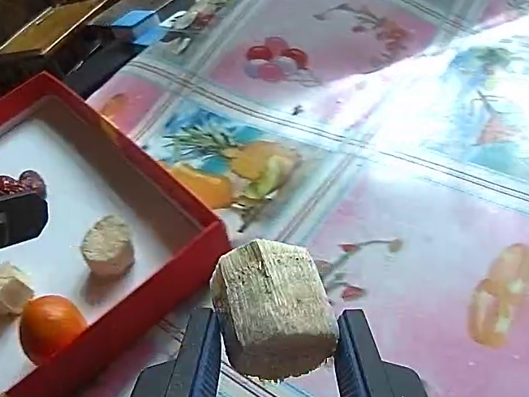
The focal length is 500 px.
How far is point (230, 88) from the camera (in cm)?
34.8
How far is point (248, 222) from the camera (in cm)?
26.3
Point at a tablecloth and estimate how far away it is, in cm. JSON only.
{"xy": [508, 127], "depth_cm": 26.1}
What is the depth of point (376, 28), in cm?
34.8
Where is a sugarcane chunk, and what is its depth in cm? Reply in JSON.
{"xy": [273, 318], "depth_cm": 11.0}
